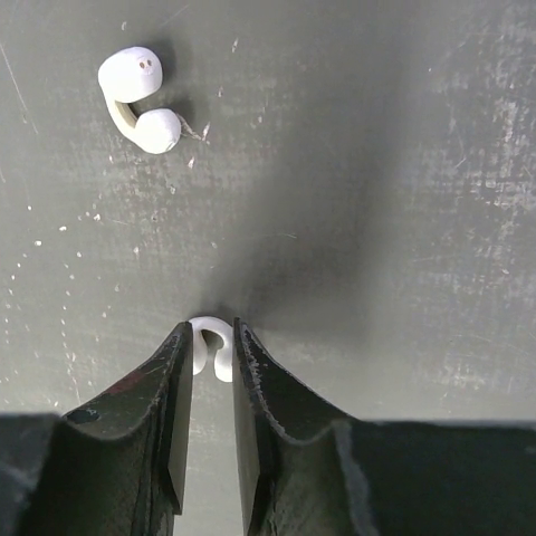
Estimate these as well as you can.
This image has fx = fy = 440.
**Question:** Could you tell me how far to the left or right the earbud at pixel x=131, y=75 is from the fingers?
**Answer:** Left 20 millimetres.

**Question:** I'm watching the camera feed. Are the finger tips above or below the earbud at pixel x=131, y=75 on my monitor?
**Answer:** Below.

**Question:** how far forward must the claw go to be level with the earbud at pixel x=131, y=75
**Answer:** 30 millimetres.

